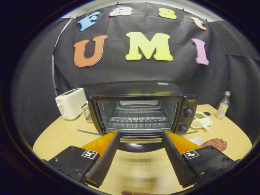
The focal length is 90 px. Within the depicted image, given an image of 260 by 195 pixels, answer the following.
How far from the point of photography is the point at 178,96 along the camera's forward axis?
0.700 feet

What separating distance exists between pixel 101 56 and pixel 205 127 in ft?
2.671

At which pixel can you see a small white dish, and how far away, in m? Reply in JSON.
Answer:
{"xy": [197, 140], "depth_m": 0.192}

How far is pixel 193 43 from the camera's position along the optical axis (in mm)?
440

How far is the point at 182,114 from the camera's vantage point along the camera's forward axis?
0.224 metres

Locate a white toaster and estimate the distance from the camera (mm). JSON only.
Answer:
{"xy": [71, 103], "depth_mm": 412}

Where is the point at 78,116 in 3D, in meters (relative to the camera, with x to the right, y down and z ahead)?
(-0.337, 0.138, 0.471)

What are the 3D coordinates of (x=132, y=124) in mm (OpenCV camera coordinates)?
(10, 121, 327)

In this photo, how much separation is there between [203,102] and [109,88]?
83.7 cm

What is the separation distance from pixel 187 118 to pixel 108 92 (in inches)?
11.07

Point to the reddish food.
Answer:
[216, 143]

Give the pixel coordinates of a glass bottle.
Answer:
(223, 105)

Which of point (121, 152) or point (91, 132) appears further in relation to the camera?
point (91, 132)

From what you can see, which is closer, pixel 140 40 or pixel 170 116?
pixel 170 116

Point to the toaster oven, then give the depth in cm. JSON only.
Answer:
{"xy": [142, 113], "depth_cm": 39.9}

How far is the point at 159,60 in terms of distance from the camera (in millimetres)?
545

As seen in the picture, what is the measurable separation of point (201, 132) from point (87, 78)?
81.1cm

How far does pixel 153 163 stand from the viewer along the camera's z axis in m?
0.181

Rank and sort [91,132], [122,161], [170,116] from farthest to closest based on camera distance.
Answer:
1. [91,132]
2. [170,116]
3. [122,161]

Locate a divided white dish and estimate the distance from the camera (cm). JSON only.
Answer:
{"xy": [202, 120], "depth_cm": 31.7}

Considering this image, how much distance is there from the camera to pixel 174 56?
523 mm

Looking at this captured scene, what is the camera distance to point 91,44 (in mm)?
516

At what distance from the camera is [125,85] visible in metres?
0.386
